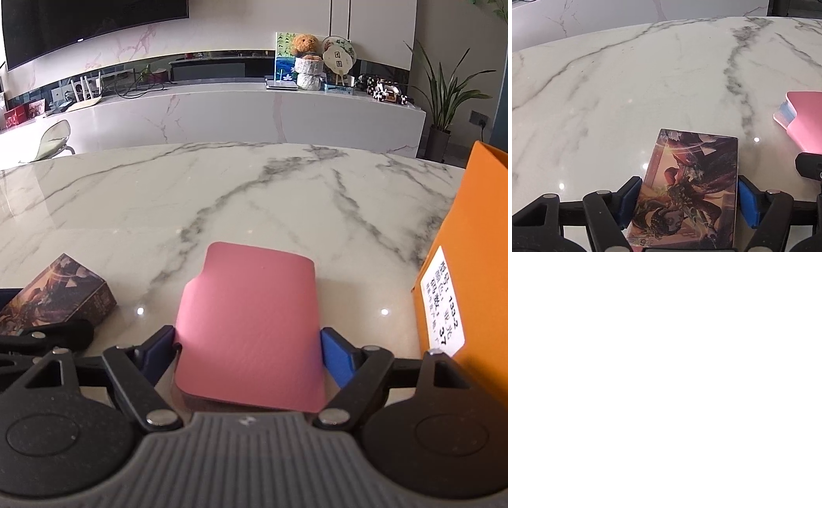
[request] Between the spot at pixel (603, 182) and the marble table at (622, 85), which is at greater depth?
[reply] The marble table at (622, 85).
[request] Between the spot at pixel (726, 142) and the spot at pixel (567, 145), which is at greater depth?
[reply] The spot at pixel (567, 145).
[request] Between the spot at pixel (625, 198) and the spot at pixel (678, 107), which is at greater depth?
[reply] The spot at pixel (678, 107).
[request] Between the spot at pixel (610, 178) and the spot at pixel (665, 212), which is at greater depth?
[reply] The spot at pixel (610, 178).
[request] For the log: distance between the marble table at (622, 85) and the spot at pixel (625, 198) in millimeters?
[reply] Roughly 164 millimetres.
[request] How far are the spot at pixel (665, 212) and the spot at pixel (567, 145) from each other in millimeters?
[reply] Roughly 117 millimetres.
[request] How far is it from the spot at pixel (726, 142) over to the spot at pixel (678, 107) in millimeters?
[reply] Roughly 81 millimetres.
